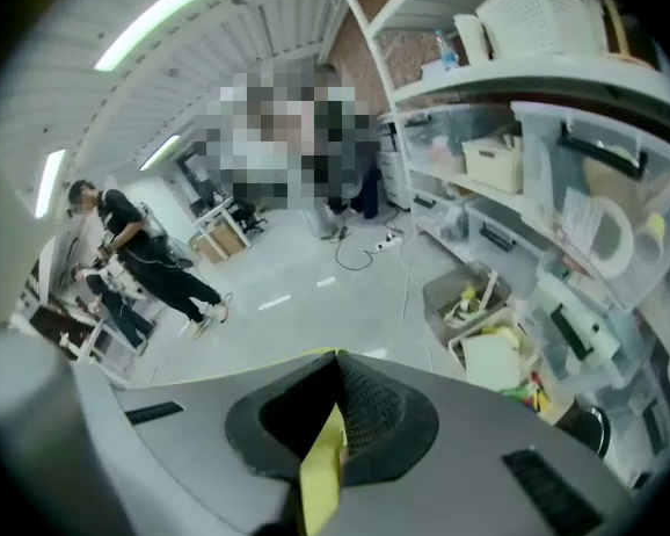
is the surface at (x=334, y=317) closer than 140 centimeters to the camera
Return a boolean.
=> true
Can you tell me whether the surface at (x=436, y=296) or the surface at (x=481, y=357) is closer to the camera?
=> surface at (x=481, y=357)
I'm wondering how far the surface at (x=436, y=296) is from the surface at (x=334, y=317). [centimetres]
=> 61.8
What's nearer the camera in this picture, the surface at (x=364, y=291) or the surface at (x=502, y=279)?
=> surface at (x=502, y=279)
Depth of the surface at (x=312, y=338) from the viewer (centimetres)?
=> 103.7
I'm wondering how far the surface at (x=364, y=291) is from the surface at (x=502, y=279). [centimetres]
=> 79.8
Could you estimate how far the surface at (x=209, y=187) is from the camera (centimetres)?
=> 247.4
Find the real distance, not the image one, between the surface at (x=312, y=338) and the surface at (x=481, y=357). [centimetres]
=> 88.3
